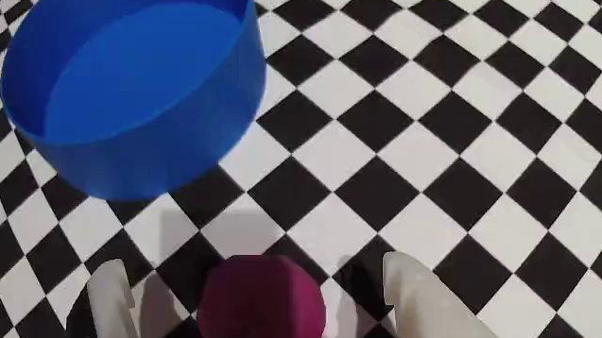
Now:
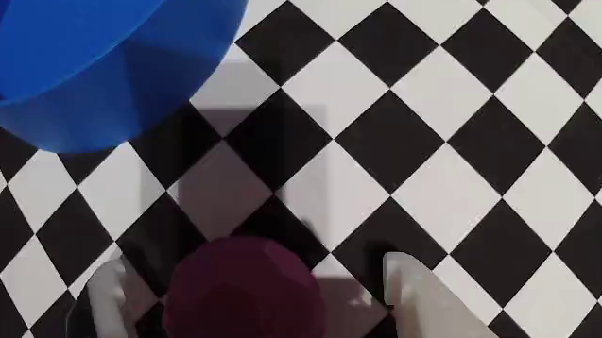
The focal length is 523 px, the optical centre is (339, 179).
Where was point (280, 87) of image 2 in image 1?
[291, 154]
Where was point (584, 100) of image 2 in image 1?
[536, 156]
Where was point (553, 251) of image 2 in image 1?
[513, 273]
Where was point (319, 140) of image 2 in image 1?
[321, 192]
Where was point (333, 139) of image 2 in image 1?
[332, 192]
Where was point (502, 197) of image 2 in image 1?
[467, 232]
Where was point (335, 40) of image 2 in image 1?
[334, 119]
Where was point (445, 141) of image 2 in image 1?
[420, 192]
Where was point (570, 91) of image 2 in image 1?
[524, 149]
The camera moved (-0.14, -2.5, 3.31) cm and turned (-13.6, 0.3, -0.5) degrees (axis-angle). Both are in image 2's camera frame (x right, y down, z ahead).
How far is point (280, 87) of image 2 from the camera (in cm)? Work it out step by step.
In image 1: (291, 154)
Lens distortion: small
Corrected for the turn = (291, 154) rotated by (13.6, -0.3, 0.5) degrees = (287, 25)
Shift in y = 25 - 87 = -62 px
Pixels from centre = 25 - 179 = -154 px
Depth = (focal length × move down - pixels from centre × move ahead) / shift = (523 × (-2.5) - (-154) × 3.31) / (-62) = (-1307.5 - (-509.74)) / (-62) = -797.76 / (-62) = 12.9 cm
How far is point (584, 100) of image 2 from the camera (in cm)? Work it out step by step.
In image 1: (536, 156)
Lens distortion: too large to triangulate
Estimated depth ≈ 13.2 cm
